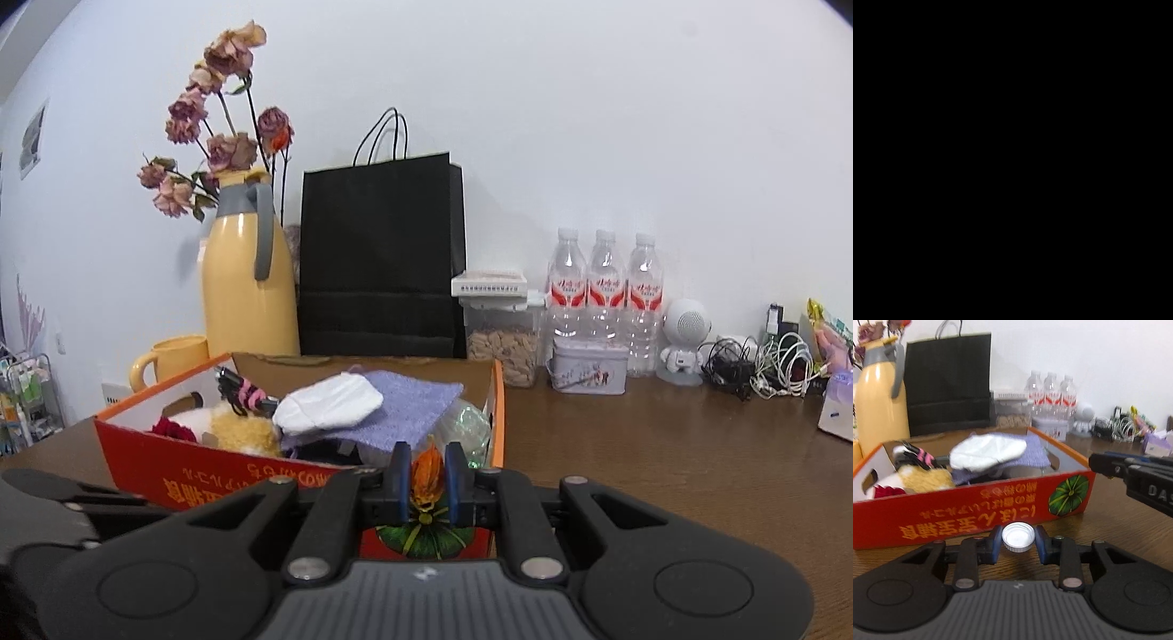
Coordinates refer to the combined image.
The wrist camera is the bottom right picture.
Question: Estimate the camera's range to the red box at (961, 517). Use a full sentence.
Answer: The camera is separated from the red box at (961, 517) by 0.180 meters.

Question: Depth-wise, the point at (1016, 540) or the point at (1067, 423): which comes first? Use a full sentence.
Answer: Comparing the point at (1016, 540) and the point at (1067, 423), the smaller distance from the camera belongs to the point at (1016, 540).

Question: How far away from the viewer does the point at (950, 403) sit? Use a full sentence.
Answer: Seen from the camera, the point at (950, 403) lies at a depth of 0.466 meters.

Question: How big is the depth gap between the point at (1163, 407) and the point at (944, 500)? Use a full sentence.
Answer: The depth of the point at (1163, 407) minus the depth of the point at (944, 500) comes out to 0.588 meters.

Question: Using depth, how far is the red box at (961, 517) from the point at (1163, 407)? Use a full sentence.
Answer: The vector from the red box at (961, 517) to the point at (1163, 407) has a length of 1.200 meters.

